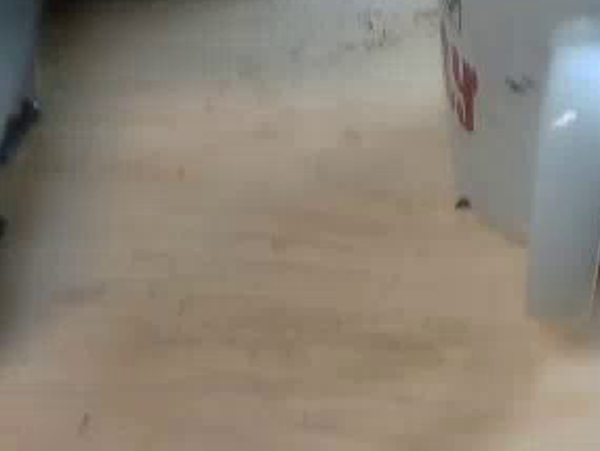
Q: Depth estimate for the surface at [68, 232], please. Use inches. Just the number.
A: 14.5
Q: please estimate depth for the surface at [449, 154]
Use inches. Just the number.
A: 14.6
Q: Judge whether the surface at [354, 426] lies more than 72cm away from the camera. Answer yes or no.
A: No.
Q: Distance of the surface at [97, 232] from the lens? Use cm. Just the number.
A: 36.8
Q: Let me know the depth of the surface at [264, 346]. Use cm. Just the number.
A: 33.3
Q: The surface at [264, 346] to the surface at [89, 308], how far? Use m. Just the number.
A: 0.051
